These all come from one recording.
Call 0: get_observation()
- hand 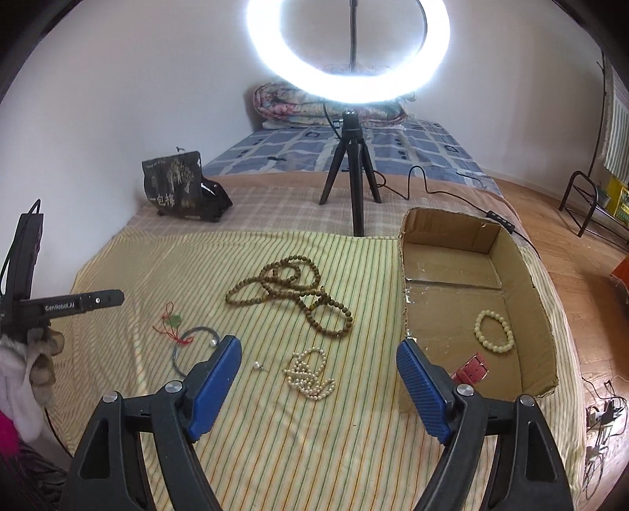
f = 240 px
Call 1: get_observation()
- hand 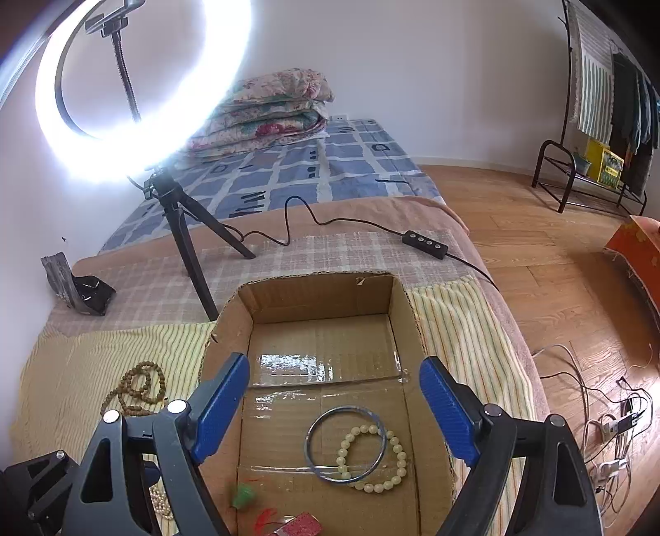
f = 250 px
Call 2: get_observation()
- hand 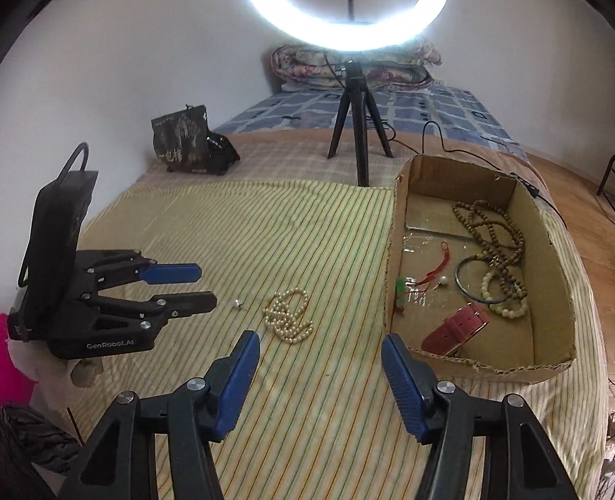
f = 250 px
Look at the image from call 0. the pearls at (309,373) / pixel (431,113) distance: 65.4 inches.
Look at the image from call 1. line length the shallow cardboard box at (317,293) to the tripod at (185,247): 6.6 inches.
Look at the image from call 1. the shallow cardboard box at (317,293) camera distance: 10.0 inches.
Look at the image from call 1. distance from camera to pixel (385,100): 45.1 inches.
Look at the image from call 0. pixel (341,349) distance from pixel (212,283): 8.2 inches.
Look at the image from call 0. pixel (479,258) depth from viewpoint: 12.4 inches.
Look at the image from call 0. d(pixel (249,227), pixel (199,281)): 5.5 inches.
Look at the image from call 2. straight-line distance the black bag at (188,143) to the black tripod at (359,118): 13.7 inches.
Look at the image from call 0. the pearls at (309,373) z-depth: 9.0 inches.
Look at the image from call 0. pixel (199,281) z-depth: 13.2 inches.
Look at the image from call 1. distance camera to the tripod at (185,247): 10.4 inches.
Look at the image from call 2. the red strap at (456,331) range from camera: 5.5 inches.
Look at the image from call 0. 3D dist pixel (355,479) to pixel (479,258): 13.4 inches.
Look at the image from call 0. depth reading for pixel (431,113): 46.6 inches.
